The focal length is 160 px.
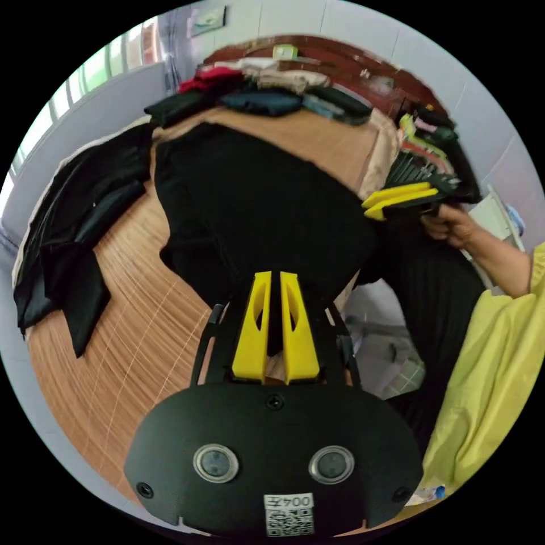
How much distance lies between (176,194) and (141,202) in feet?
0.512

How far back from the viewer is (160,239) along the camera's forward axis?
30.7 centimetres

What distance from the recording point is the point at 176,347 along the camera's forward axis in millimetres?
239

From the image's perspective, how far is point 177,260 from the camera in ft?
0.827

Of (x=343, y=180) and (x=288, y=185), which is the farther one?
(x=343, y=180)

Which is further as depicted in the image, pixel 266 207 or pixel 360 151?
pixel 360 151

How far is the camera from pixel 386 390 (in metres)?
0.341

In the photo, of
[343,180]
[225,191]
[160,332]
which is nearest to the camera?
[160,332]

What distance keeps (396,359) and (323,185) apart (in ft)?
4.060

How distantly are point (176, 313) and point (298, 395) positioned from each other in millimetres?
281

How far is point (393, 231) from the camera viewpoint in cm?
37.9

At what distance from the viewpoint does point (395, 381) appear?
0.340m

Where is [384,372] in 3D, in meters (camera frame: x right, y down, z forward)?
(0.784, 0.671, 0.865)

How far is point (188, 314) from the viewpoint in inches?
10.17

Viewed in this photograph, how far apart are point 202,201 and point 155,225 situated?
146mm

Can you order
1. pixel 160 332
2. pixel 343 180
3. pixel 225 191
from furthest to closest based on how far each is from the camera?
pixel 343 180 → pixel 225 191 → pixel 160 332

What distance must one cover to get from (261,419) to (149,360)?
1.040ft

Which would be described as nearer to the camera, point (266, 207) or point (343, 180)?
point (266, 207)

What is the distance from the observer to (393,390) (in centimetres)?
32.4

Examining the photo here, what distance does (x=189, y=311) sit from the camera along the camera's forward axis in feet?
0.854

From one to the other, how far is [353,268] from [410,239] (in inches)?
9.97

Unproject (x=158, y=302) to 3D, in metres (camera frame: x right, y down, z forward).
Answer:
(-0.225, 0.048, 0.261)

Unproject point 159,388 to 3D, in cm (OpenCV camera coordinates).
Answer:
(-21.5, 20.7, 21.1)
